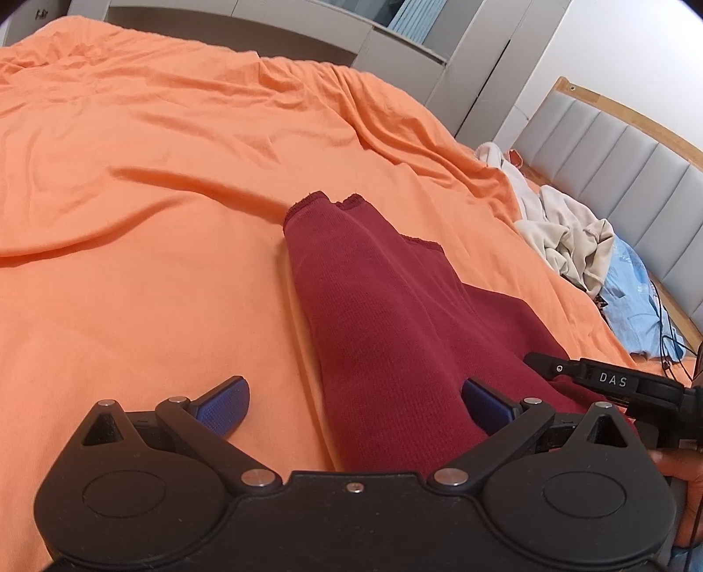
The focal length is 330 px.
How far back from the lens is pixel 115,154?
Around 0.257 m.
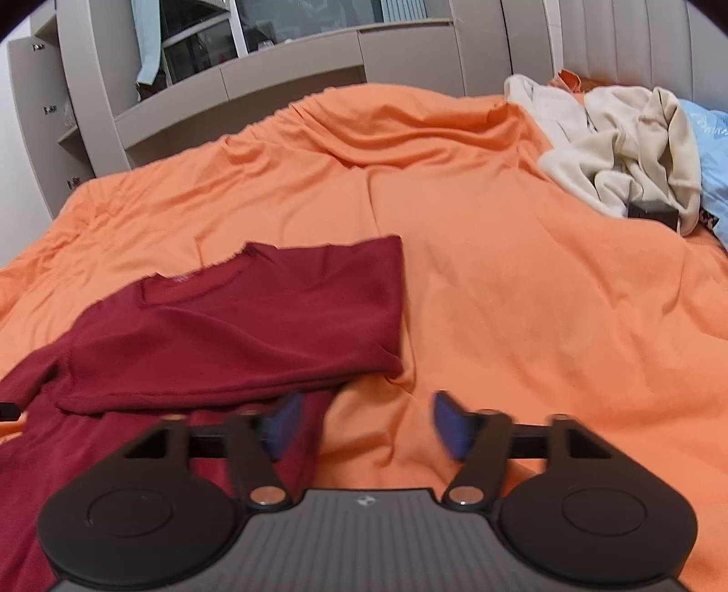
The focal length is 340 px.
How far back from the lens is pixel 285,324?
Around 0.255 m.
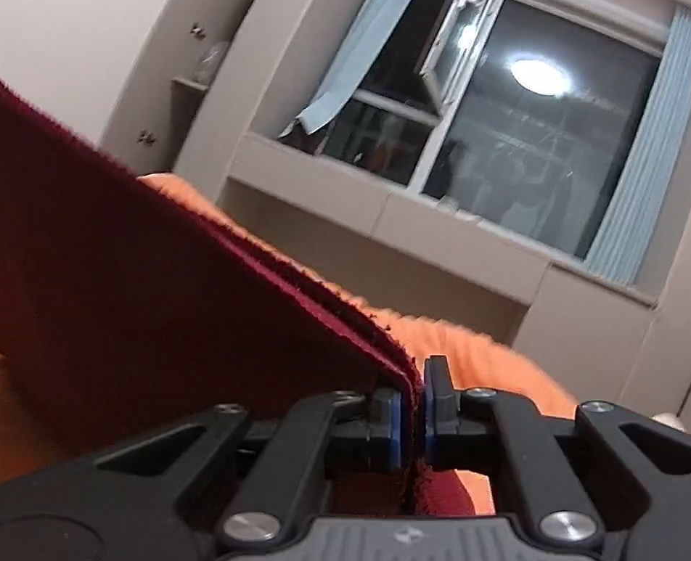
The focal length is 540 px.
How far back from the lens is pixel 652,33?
Around 2.296 m.
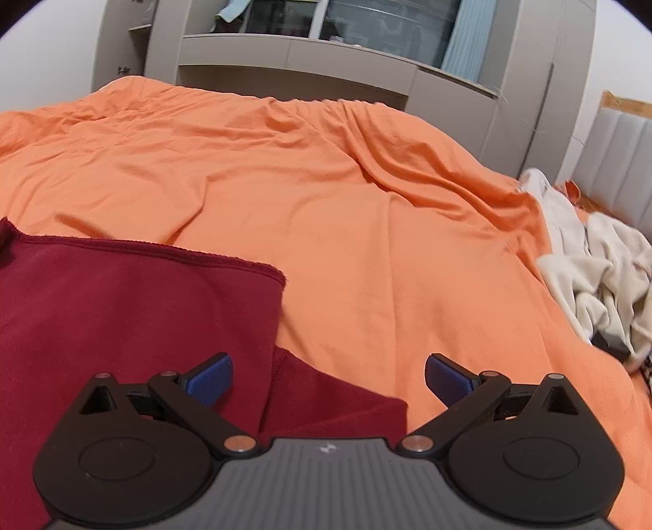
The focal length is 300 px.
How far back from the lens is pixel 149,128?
Around 0.673 m.
